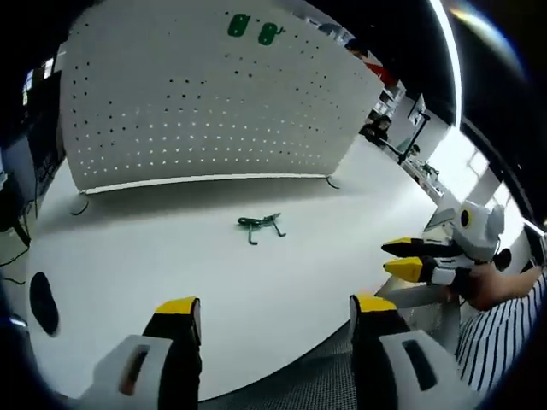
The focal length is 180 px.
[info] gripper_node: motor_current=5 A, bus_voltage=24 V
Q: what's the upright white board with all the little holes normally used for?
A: hanging or mounting things
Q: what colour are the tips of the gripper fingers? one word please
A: yellow
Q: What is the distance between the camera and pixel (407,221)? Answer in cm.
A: 61.1 centimeters from the camera.
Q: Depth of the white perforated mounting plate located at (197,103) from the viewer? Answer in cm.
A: Its depth is about 23.9 centimeters.
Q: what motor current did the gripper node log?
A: the gripper node logged a motor current of 5 A.
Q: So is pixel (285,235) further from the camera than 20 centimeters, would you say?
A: yes
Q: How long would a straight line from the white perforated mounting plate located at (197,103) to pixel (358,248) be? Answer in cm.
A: It's about 44.2 centimeters.
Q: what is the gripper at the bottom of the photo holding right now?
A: nothing, it's empty
